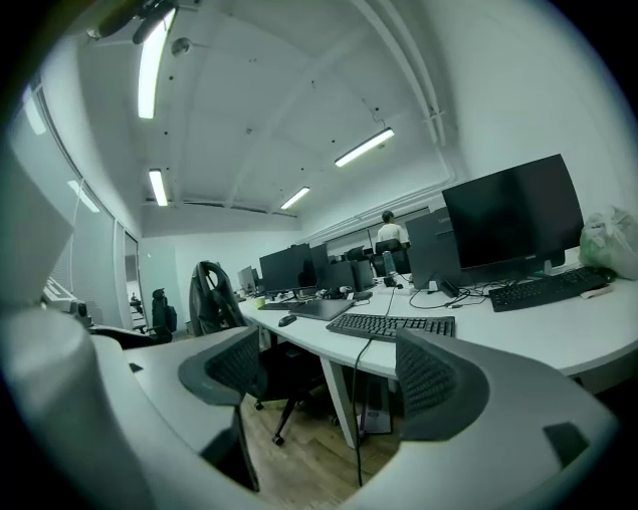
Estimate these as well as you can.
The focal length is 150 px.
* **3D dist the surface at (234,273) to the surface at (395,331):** 4.20m
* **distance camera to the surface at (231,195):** 3.56m
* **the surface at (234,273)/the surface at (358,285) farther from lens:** The surface at (234,273)
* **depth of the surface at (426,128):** 2.06m
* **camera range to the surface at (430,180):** 2.48m
